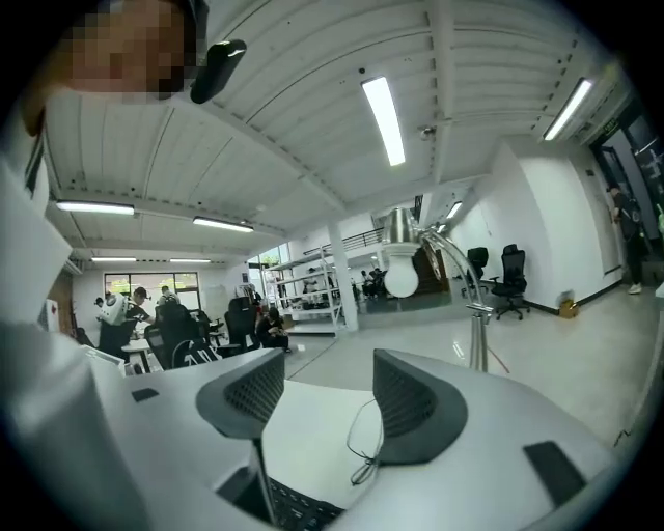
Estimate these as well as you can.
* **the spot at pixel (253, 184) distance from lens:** 2227 mm
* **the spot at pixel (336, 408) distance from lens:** 353 mm
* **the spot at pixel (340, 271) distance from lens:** 3550 mm
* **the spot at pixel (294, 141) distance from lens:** 1628 mm
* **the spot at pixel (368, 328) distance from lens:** 3393 mm
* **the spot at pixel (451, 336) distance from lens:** 1996 mm
